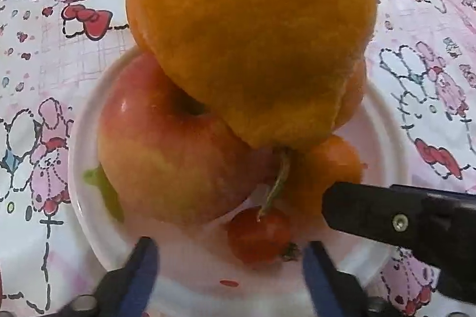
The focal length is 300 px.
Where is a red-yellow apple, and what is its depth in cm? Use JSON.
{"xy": [164, 148], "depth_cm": 10.6}
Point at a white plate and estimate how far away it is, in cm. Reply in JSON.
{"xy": [178, 295], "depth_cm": 12.8}
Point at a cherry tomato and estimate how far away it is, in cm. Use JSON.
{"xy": [256, 234], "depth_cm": 13.7}
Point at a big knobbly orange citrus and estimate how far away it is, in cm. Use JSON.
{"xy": [252, 18], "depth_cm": 6.4}
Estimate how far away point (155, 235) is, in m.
0.150
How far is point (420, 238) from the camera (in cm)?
7.1
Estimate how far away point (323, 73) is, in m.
0.078
